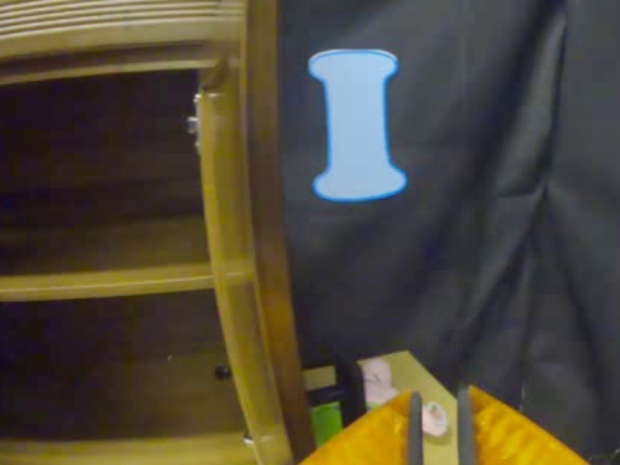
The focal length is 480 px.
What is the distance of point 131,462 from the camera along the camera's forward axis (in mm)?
479

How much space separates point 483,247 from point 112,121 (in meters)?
0.832

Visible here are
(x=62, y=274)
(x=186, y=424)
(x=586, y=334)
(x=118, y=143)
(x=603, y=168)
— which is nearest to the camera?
(x=62, y=274)

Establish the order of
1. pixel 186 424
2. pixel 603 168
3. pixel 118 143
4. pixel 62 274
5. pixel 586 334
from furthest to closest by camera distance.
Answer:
pixel 586 334, pixel 603 168, pixel 118 143, pixel 186 424, pixel 62 274

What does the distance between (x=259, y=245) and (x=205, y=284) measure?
0.294 meters

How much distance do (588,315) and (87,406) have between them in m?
1.006

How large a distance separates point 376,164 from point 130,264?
0.557 meters

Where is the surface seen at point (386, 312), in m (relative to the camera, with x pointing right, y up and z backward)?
(0.161, -0.200, -1.004)

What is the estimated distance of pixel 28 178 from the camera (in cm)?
65.6

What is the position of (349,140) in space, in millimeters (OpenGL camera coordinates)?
(71, 195, -865)

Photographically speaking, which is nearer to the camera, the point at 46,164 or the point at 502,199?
the point at 46,164

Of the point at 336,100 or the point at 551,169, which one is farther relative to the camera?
the point at 551,169

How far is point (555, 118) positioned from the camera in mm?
947

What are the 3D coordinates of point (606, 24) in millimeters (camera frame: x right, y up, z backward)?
(608, 509, -764)

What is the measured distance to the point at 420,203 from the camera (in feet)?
3.112

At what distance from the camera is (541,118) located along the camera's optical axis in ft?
3.101

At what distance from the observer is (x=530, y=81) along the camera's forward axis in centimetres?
93.0

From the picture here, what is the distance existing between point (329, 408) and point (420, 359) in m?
0.470

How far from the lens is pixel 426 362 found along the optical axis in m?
1.064

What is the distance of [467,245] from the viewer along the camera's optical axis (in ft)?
3.329

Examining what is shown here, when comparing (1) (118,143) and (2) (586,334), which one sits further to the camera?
(2) (586,334)

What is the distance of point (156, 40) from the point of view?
1.152 feet

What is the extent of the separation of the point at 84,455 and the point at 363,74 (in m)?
0.839
